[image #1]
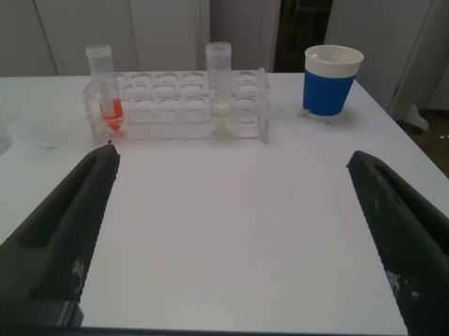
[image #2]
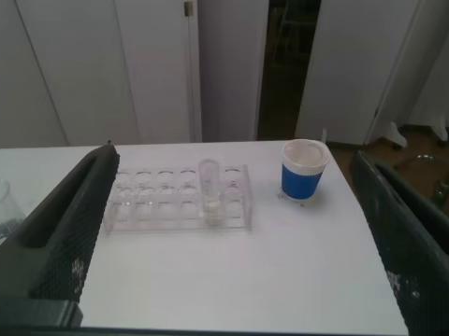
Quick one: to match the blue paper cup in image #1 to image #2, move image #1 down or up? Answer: Down.
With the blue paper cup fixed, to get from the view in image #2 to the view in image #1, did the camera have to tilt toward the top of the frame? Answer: No.
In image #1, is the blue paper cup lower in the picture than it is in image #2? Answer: No.
